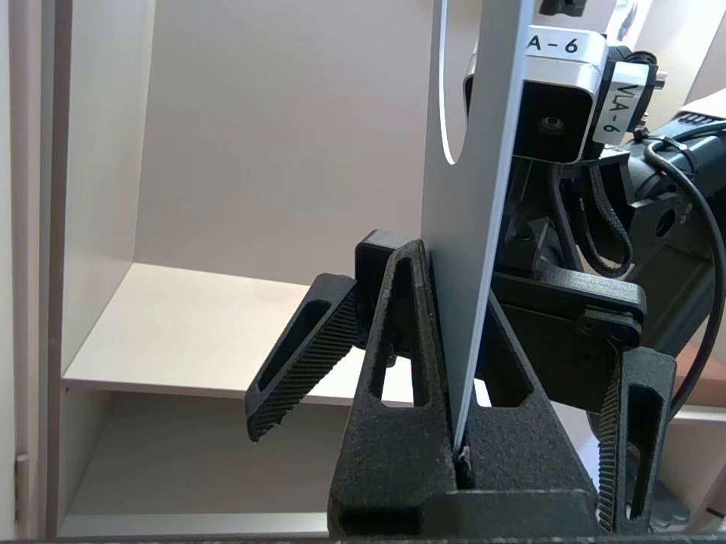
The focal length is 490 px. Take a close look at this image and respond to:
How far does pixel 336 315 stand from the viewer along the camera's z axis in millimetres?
181

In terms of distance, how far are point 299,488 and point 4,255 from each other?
2.579 ft

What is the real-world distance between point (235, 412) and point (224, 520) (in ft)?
1.02

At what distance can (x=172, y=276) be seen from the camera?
120.7 cm

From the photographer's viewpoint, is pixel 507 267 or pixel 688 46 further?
pixel 688 46

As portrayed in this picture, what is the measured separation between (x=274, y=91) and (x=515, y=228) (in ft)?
3.52

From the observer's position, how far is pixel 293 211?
1266 mm

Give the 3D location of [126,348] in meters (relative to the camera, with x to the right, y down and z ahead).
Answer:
(-0.427, 0.139, 0.912)

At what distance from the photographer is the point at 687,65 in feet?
4.38

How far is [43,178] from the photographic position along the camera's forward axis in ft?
2.14

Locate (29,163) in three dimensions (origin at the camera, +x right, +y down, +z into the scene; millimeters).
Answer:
(-400, -130, 610)

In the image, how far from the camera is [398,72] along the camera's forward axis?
1.18 m

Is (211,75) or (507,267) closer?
(507,267)

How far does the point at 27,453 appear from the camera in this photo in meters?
0.73

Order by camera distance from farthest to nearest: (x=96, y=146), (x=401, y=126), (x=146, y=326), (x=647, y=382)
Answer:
(x=401, y=126), (x=146, y=326), (x=96, y=146), (x=647, y=382)

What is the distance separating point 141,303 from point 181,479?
38.7 centimetres

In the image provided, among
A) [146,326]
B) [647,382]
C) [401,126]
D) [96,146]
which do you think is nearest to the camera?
[647,382]

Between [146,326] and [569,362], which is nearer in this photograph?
[569,362]

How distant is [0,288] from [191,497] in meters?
0.62

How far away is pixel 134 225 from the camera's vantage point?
118.7 centimetres

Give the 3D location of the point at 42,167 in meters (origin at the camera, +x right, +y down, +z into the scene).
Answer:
(-0.407, -0.133, 0.645)

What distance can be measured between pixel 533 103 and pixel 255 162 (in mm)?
1095

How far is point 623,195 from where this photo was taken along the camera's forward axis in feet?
0.83
